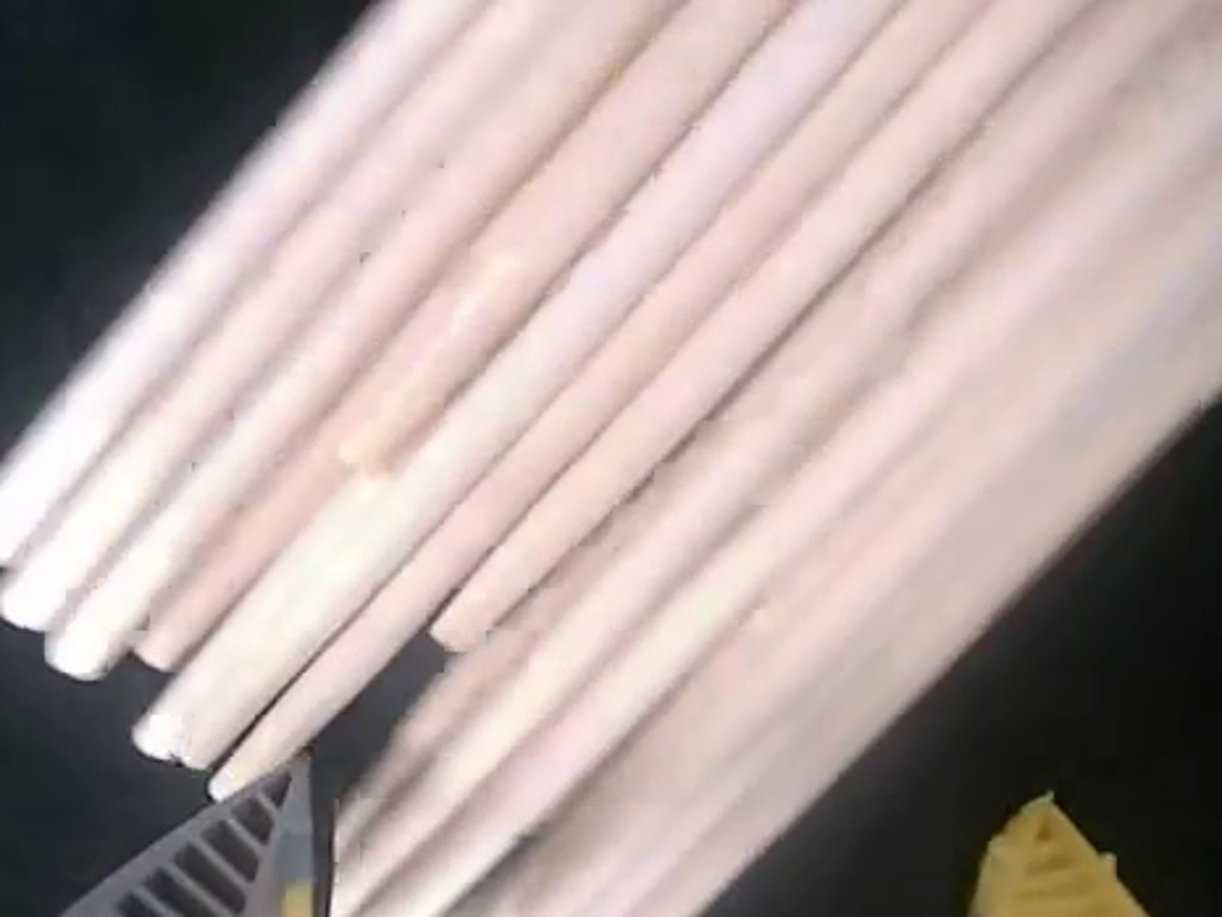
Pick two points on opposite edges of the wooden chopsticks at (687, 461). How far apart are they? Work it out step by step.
Real span ≈ 7.5 cm
Edge pixels: (319, 78), (915, 698)
Span in pixels = √((915 − 319)² + (698 − 78)²) = 860 px
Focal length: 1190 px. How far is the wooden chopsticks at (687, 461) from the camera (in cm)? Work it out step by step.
Depth = focal length × real span ÷ span in pixels = 1190 × 7.5 ÷ 860 = 10.4 cm
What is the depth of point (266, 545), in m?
0.111
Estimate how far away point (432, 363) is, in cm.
10.3
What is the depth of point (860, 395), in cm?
10.2
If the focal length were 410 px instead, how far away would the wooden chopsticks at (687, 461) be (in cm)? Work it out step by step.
Depth = focal length × real span ÷ span in pixels = 410 × 7.5 ÷ 860 = 3.6 cm
